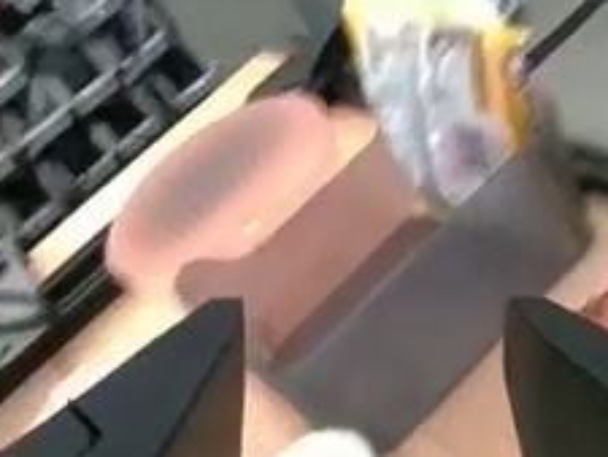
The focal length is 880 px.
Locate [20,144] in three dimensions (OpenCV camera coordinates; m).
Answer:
(-0.705, -0.209, 2.150)

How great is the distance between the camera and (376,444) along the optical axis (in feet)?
1.377

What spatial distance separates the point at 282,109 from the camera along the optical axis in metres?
0.604

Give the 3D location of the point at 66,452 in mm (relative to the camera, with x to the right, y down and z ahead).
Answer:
(-18, 17, 66)

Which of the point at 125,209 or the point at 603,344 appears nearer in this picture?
the point at 603,344

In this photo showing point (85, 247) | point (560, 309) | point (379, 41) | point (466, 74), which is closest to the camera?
point (560, 309)

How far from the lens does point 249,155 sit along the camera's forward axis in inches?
24.92

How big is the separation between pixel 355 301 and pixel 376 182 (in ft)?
0.237

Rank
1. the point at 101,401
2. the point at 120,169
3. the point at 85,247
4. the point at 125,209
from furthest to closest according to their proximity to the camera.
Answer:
the point at 120,169, the point at 85,247, the point at 125,209, the point at 101,401

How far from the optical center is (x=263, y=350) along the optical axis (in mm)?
517

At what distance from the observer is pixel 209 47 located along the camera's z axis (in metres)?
3.348

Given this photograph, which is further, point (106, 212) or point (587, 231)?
point (106, 212)

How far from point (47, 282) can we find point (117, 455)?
0.673m

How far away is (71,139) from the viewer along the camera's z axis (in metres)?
2.228

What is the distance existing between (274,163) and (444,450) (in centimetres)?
27.5

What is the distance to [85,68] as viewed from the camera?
2224 mm

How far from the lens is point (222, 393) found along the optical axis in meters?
0.088

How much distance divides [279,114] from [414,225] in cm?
13.5

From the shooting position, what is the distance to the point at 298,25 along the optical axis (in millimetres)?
3041

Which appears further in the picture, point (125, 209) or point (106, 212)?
point (106, 212)

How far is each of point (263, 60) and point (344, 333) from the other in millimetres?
516

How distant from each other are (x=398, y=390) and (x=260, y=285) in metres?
0.125

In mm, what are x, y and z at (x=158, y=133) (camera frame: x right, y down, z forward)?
(-385, -250, 2293)
